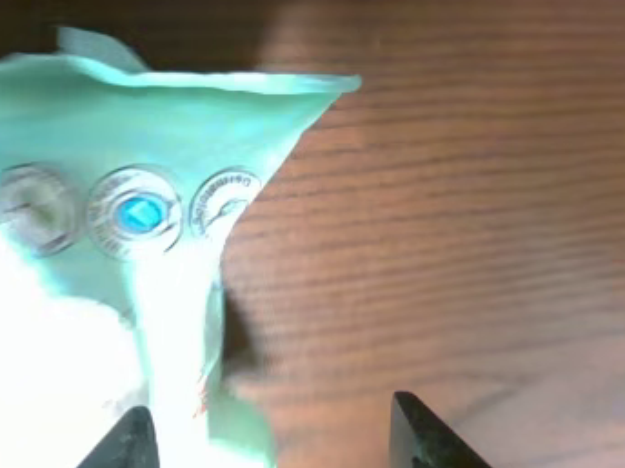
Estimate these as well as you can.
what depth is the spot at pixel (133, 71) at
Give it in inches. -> 4 inches.
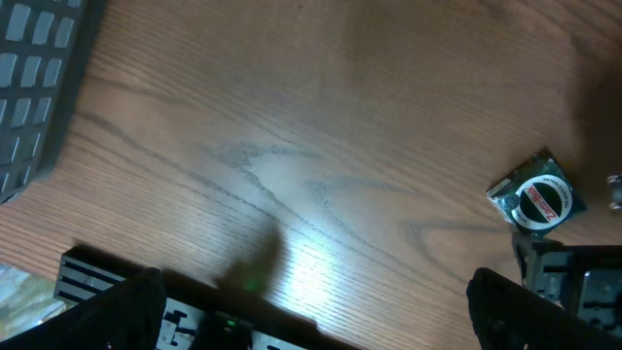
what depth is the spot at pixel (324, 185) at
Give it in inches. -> 13 inches.
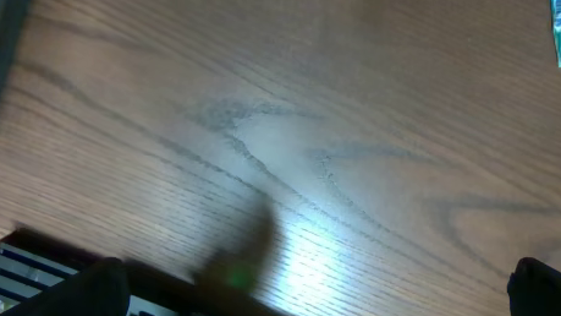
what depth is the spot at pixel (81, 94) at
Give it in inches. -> 14 inches.
